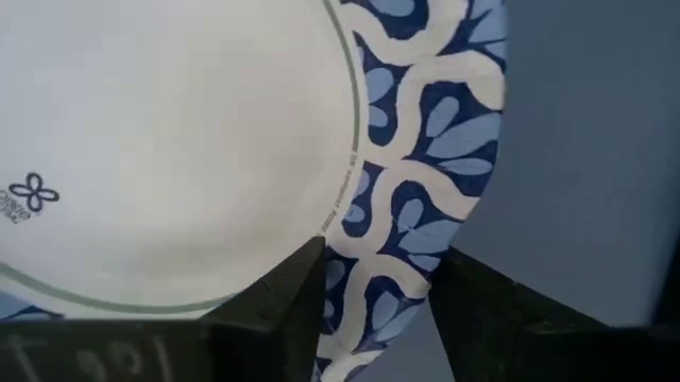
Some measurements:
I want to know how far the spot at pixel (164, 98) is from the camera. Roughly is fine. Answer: ~110 mm
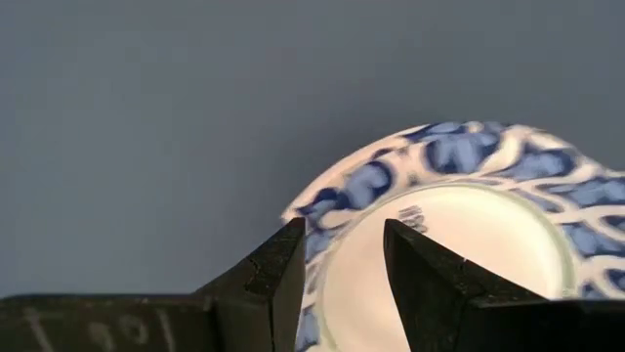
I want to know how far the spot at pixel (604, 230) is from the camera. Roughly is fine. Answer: ~131 mm
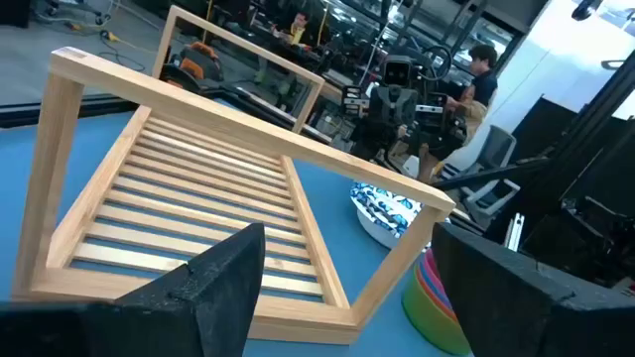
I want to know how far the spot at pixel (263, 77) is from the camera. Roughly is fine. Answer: ~4518 mm
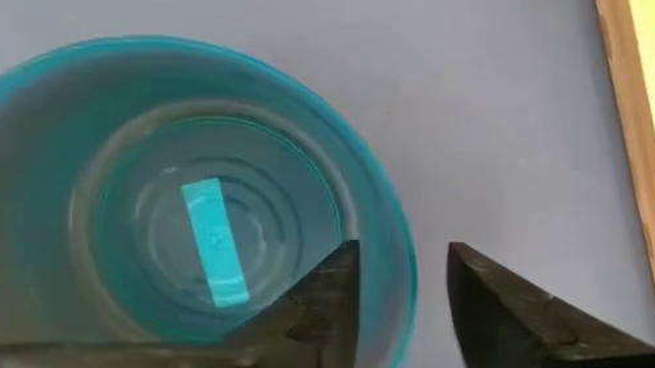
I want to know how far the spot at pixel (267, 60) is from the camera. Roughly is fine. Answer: ~147 mm
